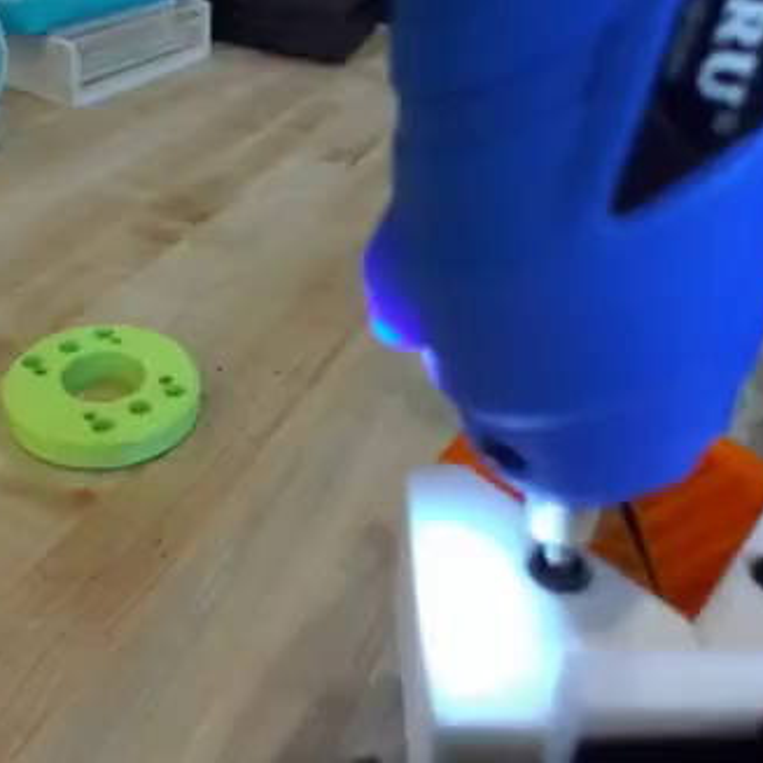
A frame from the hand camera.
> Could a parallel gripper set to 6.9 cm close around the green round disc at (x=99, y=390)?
no
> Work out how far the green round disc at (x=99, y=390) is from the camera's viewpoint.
41.1 cm from the camera.
